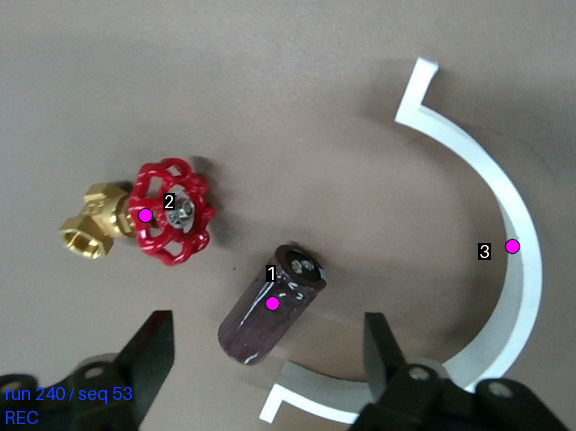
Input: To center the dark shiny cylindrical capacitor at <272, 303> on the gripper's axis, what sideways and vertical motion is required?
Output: To point right at the dark shiny cylindrical capacitor at <272, 303>, I need to shift 0.0 in right and 0.2 in up.
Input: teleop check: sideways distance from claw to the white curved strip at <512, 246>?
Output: Measured left/right from the fingertips, the white curved strip at <512, 246> sits 4.2 in right.
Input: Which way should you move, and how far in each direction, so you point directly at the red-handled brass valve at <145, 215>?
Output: The alignment correction needed for the red-handled brass valve at <145, 215> in the end effector's frame is 2.1 in left and 2.0 in up.
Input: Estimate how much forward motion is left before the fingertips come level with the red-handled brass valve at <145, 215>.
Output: Measured along the approach axis, the fingertips are short of the red-handled brass valve at <145, 215> by 0.5 in.
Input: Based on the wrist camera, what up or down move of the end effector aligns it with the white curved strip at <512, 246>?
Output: In the gripper's frame, the white curved strip at <512, 246> sits relative to its pointing line, up or down, at 1.4 in up.
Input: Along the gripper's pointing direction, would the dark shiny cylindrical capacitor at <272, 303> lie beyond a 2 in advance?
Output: nope
